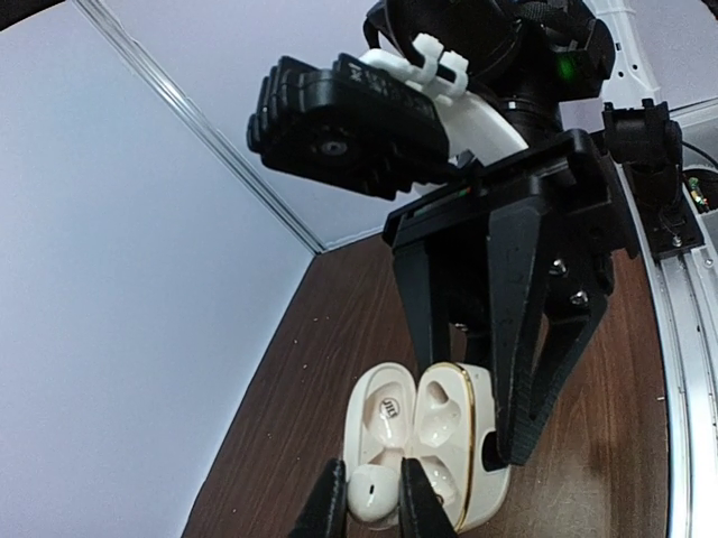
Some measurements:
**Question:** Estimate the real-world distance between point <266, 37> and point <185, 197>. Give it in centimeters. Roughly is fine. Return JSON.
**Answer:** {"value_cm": 38}

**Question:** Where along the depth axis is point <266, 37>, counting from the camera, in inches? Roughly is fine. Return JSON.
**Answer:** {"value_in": 23}

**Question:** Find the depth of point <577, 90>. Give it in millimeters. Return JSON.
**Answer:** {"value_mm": 179}

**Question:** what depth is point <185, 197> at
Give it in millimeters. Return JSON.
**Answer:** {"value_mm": 745}

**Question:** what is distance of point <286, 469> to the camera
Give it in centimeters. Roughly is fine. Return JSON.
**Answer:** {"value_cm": 50}

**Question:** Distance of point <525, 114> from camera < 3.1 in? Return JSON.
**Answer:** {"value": false}

